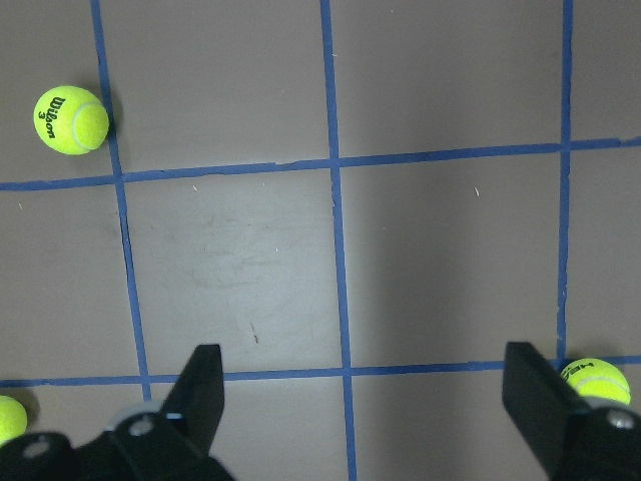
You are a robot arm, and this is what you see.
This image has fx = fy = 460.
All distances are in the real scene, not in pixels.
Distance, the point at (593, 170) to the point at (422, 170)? 17.8 centimetres
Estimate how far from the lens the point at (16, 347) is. Depth: 54.9 centimetres.
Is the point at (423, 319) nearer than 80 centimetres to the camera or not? Yes
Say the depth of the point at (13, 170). The point at (13, 170) sits about 52.3 centimetres away.
